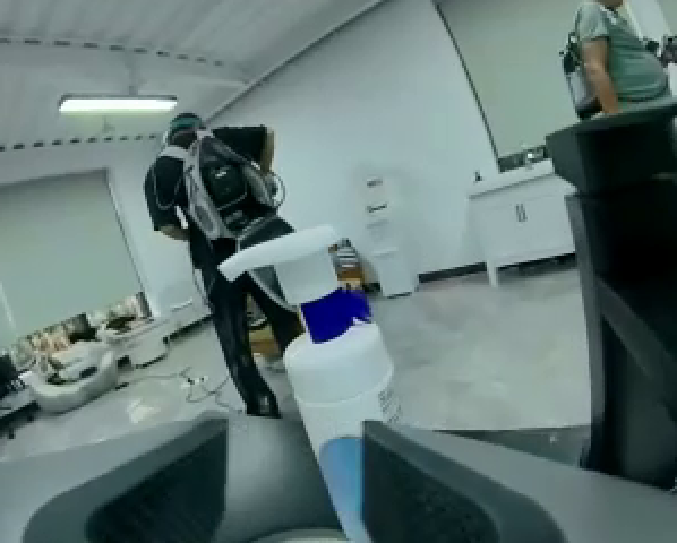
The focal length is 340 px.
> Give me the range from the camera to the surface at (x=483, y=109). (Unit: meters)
2.81
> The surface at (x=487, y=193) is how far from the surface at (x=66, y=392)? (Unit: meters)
3.94
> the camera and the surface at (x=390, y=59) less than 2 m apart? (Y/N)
N
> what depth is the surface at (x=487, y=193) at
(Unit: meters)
2.45
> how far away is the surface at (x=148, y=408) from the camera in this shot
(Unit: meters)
2.24
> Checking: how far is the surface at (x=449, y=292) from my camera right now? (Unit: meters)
2.89
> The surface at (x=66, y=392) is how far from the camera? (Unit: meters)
2.44
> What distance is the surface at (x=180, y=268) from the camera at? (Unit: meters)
4.42
